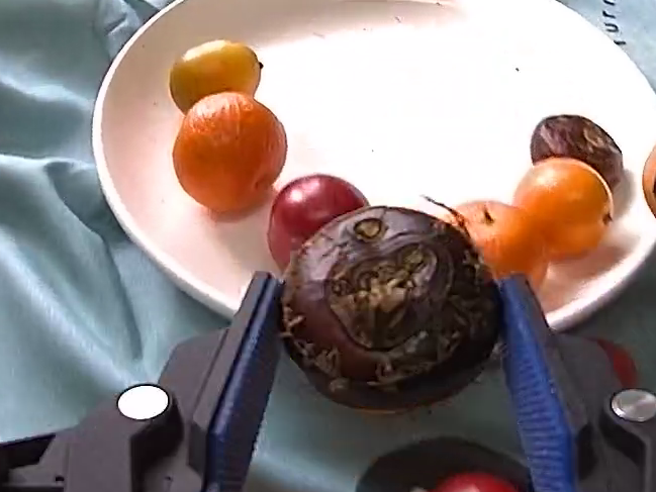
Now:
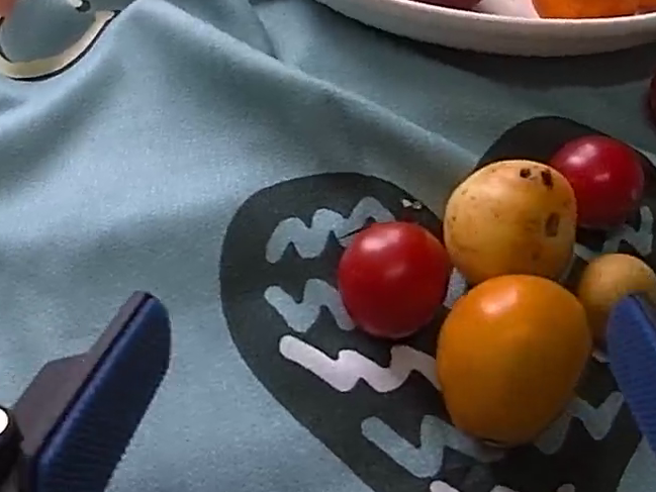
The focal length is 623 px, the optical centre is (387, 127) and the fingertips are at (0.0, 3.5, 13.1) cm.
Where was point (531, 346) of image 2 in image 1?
out of view
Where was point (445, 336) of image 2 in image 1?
out of view
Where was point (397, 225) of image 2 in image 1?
out of view
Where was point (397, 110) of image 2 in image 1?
[263, 433]
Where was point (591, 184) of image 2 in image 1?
out of view
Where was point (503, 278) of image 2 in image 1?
out of view
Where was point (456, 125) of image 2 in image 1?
[326, 452]
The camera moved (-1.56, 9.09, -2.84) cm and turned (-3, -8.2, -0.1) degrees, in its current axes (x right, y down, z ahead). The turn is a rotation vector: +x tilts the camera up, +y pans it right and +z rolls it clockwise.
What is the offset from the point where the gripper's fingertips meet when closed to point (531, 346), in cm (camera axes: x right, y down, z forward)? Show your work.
In image 1: out of view, so can't triangulate
Depth ≈ 13.1 cm
Right of the camera ≈ 3.2 cm
Down from the camera ≈ 4.9 cm
Offset = (right, down, depth) - fingertips = (3.2, 4.9, 13.1) - (0.0, 3.5, 13.1) = (3.2, 1.4, 0.0) cm
Would closing now pinch that exact spot? maybe
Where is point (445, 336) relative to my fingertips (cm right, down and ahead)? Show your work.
In image 1: out of view, so can't triangulate
Depth ≈ 14.0 cm
Right of the camera ≈ 1.4 cm
Down from the camera ≈ 4.9 cm
Offset = (right, down, depth) - fingertips = (1.4, 4.9, 14.0) - (0.0, 3.5, 13.1) = (1.4, 1.4, 0.9) cm
Would closing now pinch that exact spot? maybe
